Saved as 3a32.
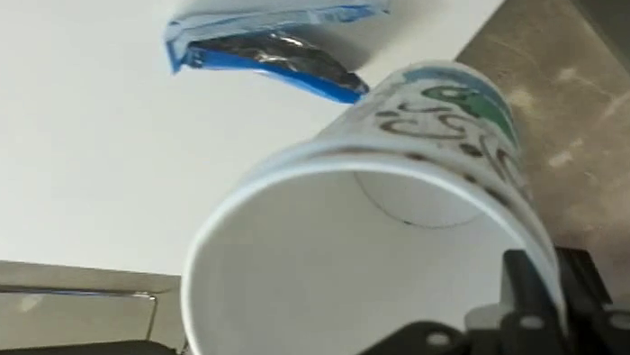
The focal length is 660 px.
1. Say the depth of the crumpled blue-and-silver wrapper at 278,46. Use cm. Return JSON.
{"answer_cm": 39.7}
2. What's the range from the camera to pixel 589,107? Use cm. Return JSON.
{"answer_cm": 170.4}
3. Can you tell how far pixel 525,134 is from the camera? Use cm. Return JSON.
{"answer_cm": 174.5}
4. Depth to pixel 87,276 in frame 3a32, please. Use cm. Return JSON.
{"answer_cm": 201.9}
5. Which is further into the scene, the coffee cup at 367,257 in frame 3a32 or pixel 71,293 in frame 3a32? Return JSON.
{"answer": "pixel 71,293 in frame 3a32"}
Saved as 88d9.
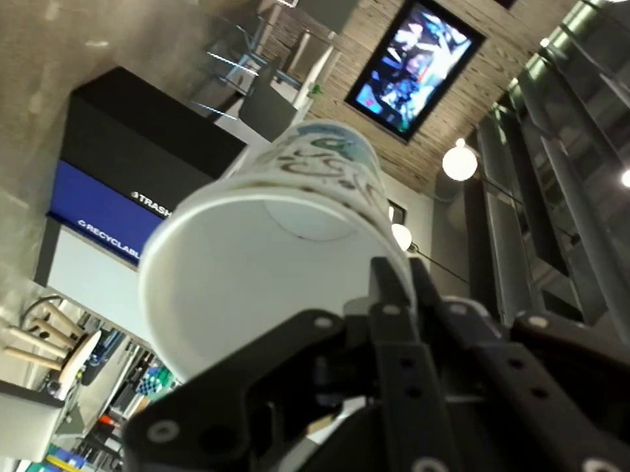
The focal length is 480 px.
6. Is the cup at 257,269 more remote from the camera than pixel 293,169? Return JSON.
{"answer": true}
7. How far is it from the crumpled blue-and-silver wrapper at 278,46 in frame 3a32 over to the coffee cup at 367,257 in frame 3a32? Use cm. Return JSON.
{"answer_cm": 20.6}
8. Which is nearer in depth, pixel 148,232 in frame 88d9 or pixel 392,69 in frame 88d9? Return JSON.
{"answer": "pixel 148,232 in frame 88d9"}
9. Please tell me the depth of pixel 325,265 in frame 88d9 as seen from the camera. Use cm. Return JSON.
{"answer_cm": 22.9}
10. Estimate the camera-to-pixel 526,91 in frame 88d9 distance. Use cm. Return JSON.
{"answer_cm": 369.5}
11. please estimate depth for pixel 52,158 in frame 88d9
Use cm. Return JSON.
{"answer_cm": 216.4}
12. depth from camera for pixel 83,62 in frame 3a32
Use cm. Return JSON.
{"answer_cm": 42.0}
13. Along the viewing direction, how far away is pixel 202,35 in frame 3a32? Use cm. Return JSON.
{"answer_cm": 37.5}
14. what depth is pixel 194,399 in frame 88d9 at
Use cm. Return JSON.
{"answer_cm": 9.1}
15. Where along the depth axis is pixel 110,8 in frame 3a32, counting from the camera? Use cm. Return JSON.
{"answer_cm": 39.3}
